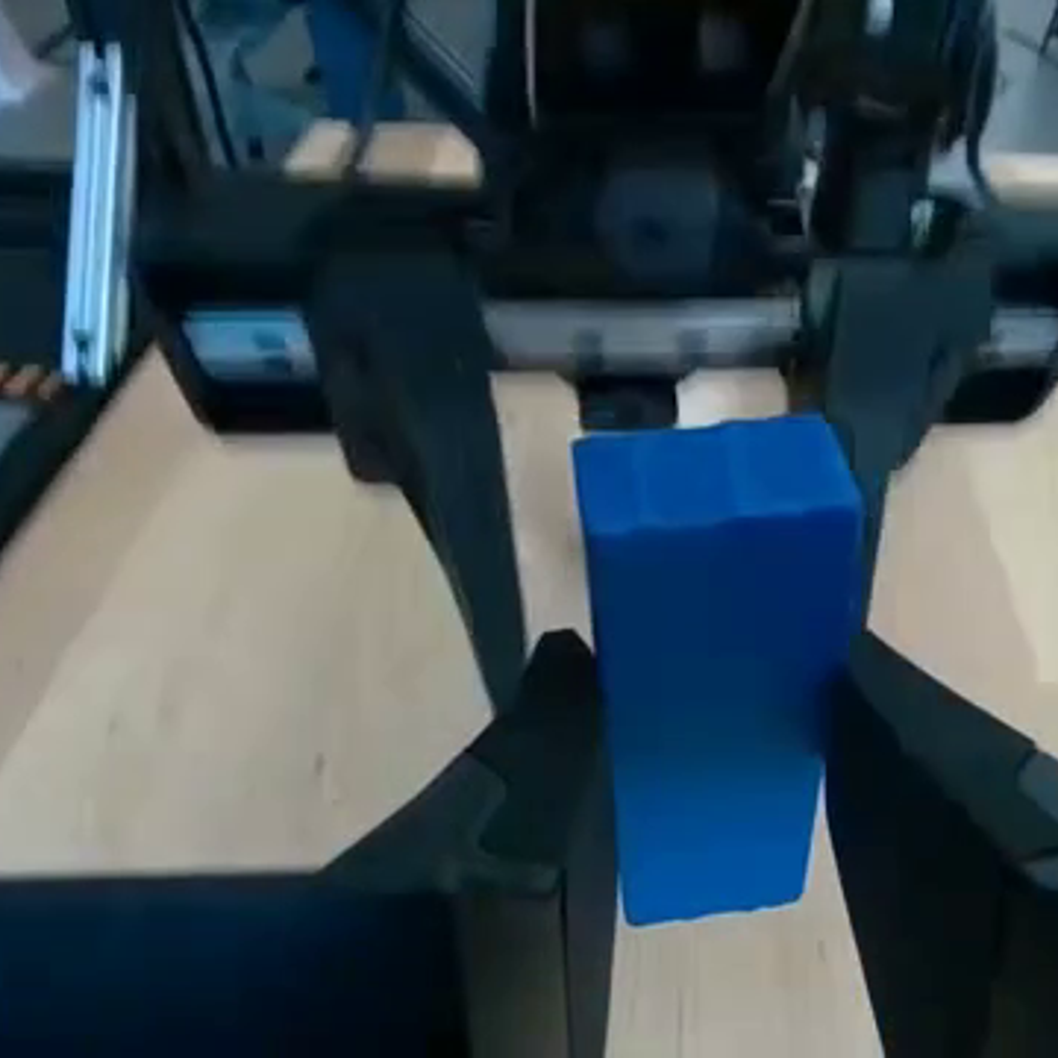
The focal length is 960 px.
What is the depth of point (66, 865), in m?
0.265
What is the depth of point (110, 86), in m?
0.433
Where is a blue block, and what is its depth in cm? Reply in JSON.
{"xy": [721, 509], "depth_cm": 7.9}
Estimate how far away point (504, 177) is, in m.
0.175
